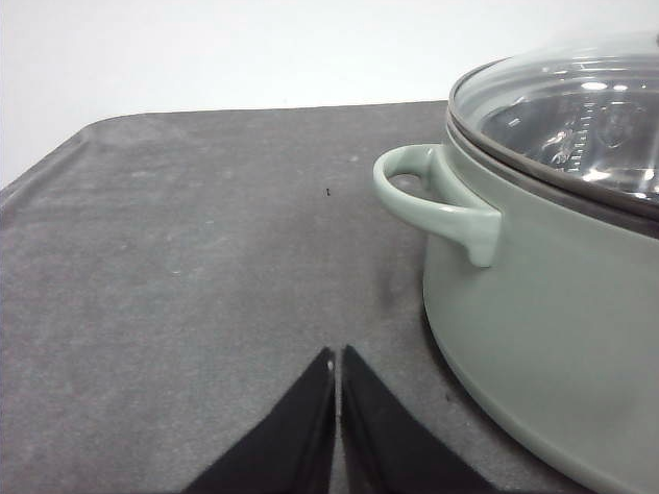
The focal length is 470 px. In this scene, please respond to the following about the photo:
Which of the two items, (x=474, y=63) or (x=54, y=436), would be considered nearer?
(x=54, y=436)

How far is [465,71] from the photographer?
698mm

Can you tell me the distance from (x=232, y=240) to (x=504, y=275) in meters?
0.28

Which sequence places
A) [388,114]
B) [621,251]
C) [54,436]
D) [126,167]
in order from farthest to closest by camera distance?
1. [388,114]
2. [126,167]
3. [54,436]
4. [621,251]

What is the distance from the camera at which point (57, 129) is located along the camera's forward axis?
74.4cm

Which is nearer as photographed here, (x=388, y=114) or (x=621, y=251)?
(x=621, y=251)

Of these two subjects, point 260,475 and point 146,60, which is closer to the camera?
point 260,475

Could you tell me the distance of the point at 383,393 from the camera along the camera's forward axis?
10.0cm

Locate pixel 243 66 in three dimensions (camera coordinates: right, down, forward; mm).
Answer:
(-125, -264, 696)

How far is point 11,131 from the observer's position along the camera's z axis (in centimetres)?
74.2

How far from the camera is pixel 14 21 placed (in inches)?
26.06

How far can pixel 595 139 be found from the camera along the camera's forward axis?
0.31 metres

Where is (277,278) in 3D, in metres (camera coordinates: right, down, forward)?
(-0.039, 0.024, 0.363)

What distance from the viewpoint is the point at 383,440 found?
82mm

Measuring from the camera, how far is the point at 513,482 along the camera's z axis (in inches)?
8.57

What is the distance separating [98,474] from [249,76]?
1.940 ft

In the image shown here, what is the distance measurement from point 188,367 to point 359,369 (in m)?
0.21

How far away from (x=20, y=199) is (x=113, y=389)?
322 millimetres

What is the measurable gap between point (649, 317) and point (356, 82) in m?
0.63

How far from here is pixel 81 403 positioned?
27.4 cm

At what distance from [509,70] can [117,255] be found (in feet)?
1.08

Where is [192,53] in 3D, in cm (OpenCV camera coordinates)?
(-19.6, -27.7, 68.7)

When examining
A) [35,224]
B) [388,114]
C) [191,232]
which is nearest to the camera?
[191,232]
